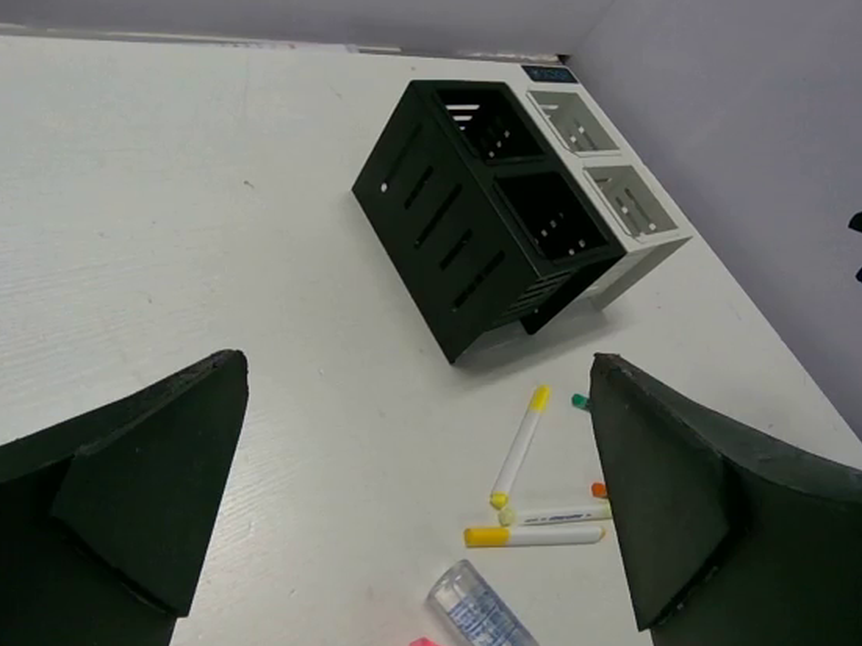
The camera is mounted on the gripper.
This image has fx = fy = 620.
1. Is the yellow cap located at <474, 537> positioned less than 20 centimetres from the arm's fingertips? Return a boolean.
false
